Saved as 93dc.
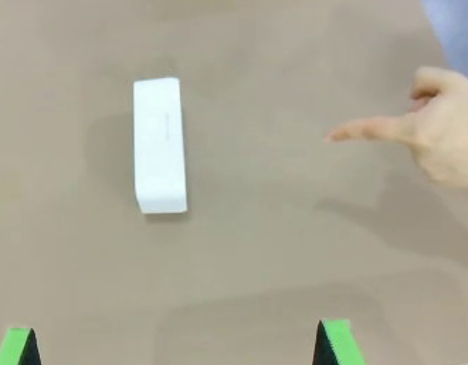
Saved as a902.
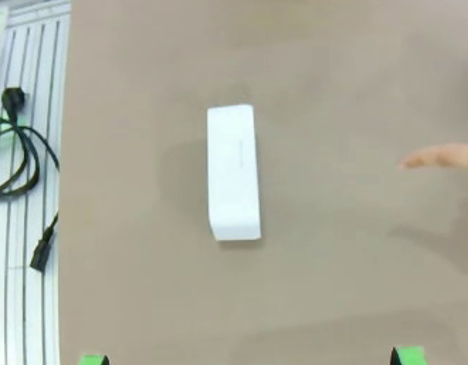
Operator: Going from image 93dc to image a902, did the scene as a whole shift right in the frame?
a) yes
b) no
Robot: a) yes
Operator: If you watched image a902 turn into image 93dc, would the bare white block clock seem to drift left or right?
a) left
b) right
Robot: a) left
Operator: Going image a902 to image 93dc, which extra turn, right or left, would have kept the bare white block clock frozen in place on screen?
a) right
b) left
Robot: b) left
